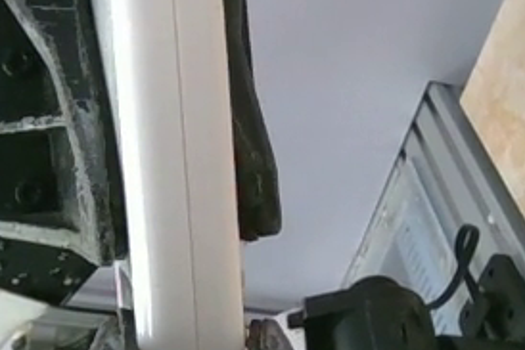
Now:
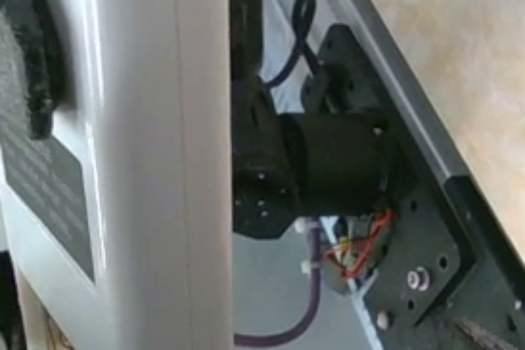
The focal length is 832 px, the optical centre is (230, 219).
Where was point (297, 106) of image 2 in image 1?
[456, 329]
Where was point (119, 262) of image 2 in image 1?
moved
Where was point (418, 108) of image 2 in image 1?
out of view
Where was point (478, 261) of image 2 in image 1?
out of view
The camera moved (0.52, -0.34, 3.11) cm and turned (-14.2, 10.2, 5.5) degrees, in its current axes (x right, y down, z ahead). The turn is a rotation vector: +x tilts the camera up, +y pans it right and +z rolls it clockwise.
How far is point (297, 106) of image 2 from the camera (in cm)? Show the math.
Same point in image 1: (456, 329)
Lens distortion: small
Without the rotation = (456, 329) rotated by (14.2, -10.2, -5.5) degrees = (302, 107)
Shift in x = 302 − 297 = 5 px, too small to triangulate
Depth by eye ≈ 60.4 cm
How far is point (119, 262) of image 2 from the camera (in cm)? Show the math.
Same point in image 1: it moved, so can't triangulate
Depth by eye ≈ 9.2 cm
